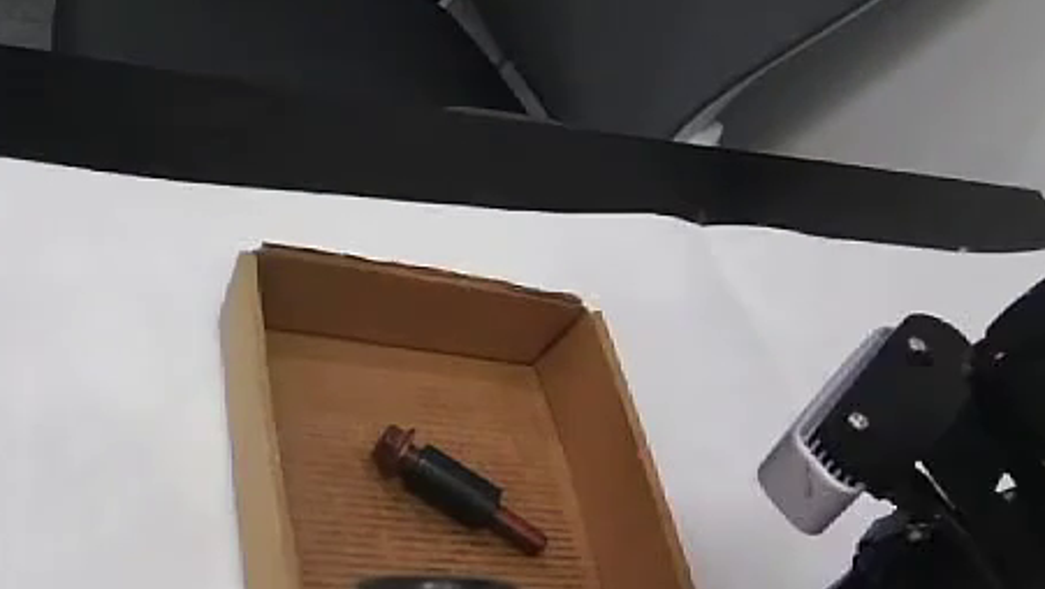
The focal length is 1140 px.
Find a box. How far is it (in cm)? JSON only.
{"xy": [256, 481], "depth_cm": 37.5}
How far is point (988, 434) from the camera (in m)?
0.30
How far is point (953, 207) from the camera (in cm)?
77.3
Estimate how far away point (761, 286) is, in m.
0.62
